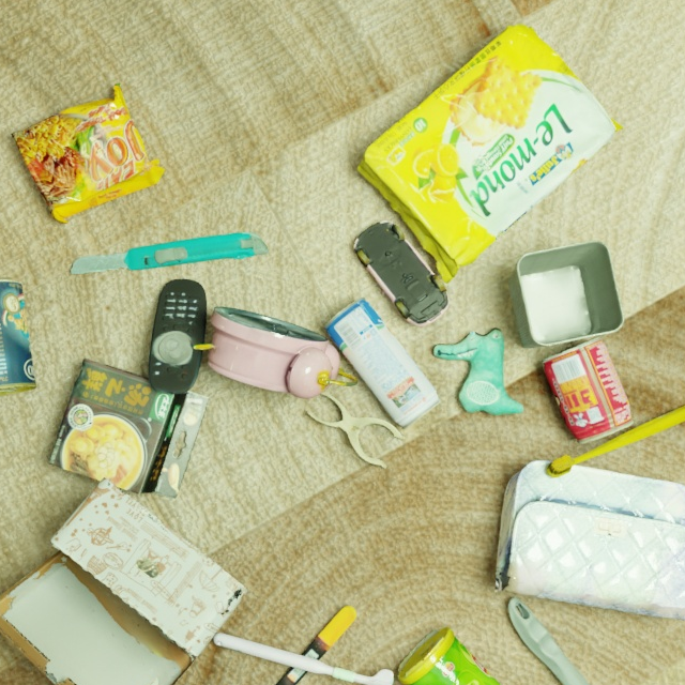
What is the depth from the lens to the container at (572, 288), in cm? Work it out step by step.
Edges: (512, 306), (615, 284)
True size parallel to the image plane ≈ 10.5 cm
Size in pixels = sqrt((615 - 512)^2 + (306 - 284)^2) = 105 px
Focal length ≈ 980 px
Distance from the camera = focal length * true size / size in pixels = 980 * 10.5 / 105 = 98.0 cm
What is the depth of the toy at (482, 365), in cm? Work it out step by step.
Edges: (471, 332), (494, 415)
True size parallel to the image plane ≈ 8.9 cm
Size in pixels = sqrt((494 - 471)^2 + (415 - 332)^2) = 86 px
Distance from the camera = focal length * true size / size in pixels = 980 * 8.9 / 86 = 101.4 cm
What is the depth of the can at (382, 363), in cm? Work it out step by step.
Edges: (342, 309), (423, 415)
True size parallel to the image plane ≈ 13.6 cm
Size in pixels = sqrt((423 - 342)^2 + (415 - 309)^2) = 133 px
Distance from the camera = focal length * true size / size in pixels = 980 * 13.6 / 133 = 100.2 cm
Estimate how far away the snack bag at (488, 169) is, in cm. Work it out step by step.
Edges: (401, 219), (574, 73)
True size parallel to the image plane ≈ 23.2 cm
Size in pixels = sqrt((574 - 401)^2 + (219 - 73)^2) = 226 px
Distance from the camera = focal length * true size / size in pixels = 980 * 23.2 / 226 = 100.6 cm
